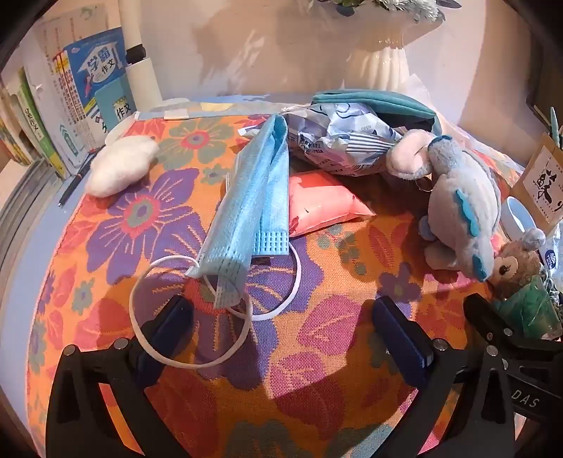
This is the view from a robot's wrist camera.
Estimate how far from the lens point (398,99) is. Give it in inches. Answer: 5 inches
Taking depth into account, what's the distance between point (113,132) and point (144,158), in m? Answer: 0.21 metres
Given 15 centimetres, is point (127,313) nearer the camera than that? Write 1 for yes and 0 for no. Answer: 1
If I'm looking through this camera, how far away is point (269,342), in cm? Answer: 10 centimetres
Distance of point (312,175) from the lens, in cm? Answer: 13 centimetres
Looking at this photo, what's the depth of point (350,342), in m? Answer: 0.10 metres
